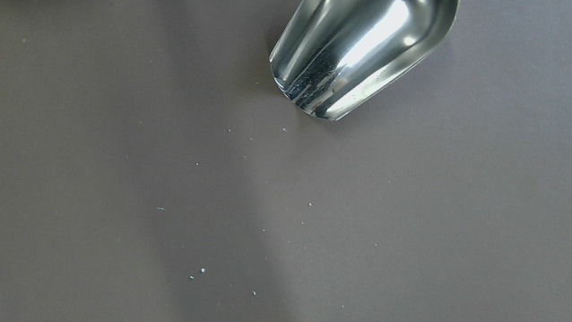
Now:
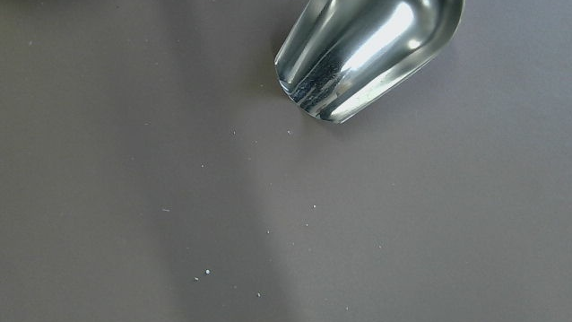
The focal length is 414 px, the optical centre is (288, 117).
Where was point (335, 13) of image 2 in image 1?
[330, 9]
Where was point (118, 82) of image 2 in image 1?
[112, 79]
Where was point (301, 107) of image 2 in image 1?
[297, 104]
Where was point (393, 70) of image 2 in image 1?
[388, 67]
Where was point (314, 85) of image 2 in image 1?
[309, 82]
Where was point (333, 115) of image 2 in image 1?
[329, 112]
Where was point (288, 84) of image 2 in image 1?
[283, 81]
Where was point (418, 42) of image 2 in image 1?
[413, 39]
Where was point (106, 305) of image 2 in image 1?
[101, 304]
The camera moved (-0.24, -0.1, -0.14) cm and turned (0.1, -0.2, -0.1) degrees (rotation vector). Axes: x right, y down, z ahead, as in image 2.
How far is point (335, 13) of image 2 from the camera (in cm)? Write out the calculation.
In image 1: (330, 9)
Lens distortion: small
Without the rotation = (330, 9) rotated by (-0.1, 0.2, 0.1) degrees = (332, 10)
Disparity in x = 332 - 335 = -3 px, too small to triangulate
Estimated depth ≈ 29.4 cm
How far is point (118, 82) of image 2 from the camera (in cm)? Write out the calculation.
In image 1: (112, 79)
Lens distortion: small
Without the rotation = (112, 79) rotated by (-0.1, 0.2, 0.1) degrees = (114, 79)
Disparity in x = 114 - 118 = -4 px, too small to triangulate
Estimated depth ≈ 33.4 cm
